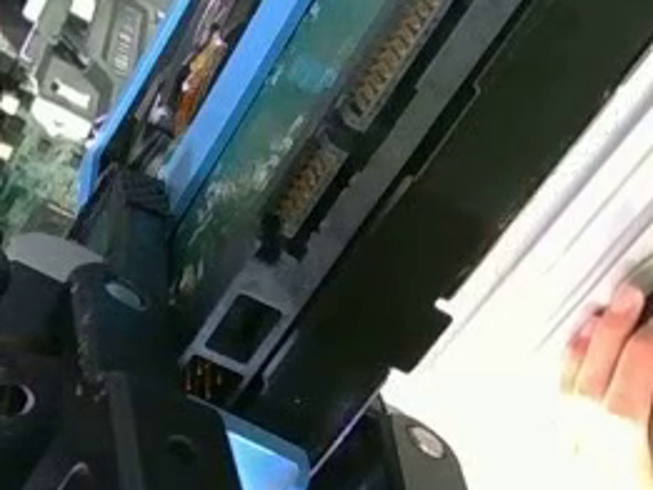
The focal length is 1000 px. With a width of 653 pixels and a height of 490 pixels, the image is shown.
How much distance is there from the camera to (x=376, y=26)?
0.11m

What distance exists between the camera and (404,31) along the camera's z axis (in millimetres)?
107

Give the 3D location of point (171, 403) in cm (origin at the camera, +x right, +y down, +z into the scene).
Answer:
(-1.5, 1.5, 9.3)

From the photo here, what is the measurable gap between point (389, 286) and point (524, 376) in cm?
43.6

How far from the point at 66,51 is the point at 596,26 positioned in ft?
0.66

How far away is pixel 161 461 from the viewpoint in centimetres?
8.4

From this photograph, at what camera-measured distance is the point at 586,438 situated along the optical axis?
50.2 cm

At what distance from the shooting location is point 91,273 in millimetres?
118

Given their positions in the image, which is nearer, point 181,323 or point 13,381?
point 13,381

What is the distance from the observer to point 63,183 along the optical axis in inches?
17.08

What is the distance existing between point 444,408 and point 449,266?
43.5 cm

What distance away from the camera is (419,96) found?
107 mm

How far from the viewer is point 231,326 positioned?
120 mm

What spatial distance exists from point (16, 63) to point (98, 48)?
14.7 cm

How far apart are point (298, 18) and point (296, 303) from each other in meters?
0.04

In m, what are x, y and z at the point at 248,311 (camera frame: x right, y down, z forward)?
(-0.009, 0.008, 0.119)

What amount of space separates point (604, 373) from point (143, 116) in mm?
358

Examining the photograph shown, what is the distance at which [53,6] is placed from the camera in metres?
0.27

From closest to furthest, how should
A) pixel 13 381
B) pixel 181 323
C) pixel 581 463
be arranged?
pixel 13 381 → pixel 181 323 → pixel 581 463

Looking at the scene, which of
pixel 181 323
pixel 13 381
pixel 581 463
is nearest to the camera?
pixel 13 381

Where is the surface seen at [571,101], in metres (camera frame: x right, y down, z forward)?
(0.024, -0.014, 0.105)
